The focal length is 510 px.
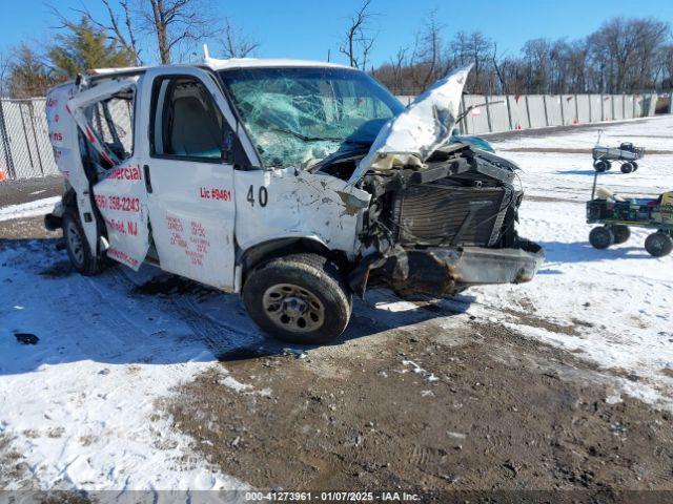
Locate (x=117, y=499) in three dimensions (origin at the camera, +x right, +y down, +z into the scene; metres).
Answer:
(-1.07, 1.21, 2.48)

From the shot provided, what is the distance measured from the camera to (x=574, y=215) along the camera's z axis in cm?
820

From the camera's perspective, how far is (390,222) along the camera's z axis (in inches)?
148

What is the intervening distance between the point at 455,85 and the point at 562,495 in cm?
309

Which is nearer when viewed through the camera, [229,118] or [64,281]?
[229,118]

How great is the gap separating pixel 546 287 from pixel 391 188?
2.51m

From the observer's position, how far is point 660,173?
12.9 metres

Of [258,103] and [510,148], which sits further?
[510,148]

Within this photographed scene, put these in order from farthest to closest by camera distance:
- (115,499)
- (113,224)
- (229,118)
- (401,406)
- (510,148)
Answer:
(510,148), (113,224), (229,118), (401,406), (115,499)

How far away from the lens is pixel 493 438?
291 cm

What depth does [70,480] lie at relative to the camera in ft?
8.58

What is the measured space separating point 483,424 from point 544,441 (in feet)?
1.12

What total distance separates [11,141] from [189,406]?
14763 mm

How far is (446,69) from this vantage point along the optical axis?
1459 inches

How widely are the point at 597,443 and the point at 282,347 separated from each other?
225 centimetres

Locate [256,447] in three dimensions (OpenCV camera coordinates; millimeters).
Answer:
(-454, 1106, 2865)

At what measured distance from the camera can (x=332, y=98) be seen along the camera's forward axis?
4359 mm

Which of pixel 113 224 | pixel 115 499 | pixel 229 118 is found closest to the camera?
pixel 115 499

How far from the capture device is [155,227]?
14.8ft

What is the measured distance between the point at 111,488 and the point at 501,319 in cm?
326

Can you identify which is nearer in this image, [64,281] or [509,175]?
[509,175]

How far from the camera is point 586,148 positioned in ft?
65.7

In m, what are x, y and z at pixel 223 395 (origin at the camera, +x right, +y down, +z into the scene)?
(-0.75, 0.95, 3.37)
